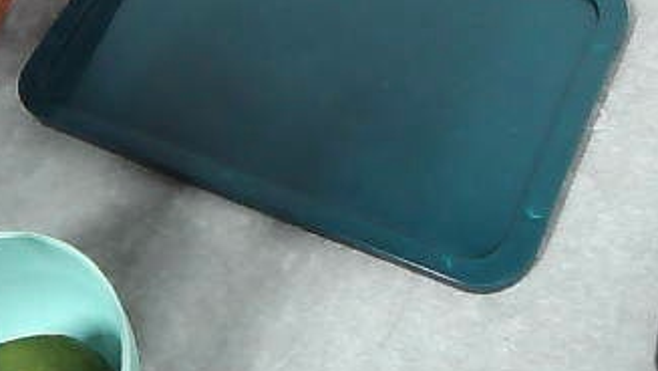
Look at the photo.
Operator: Where would the pale teal bowl at [33, 285] land, bottom or top, once the image is given a quarter-turn counterclockwise?
Robot: bottom
Operator: To back away from the pale teal bowl at [33, 285], should the gripper move toward the left or right side of the image?
Robot: right
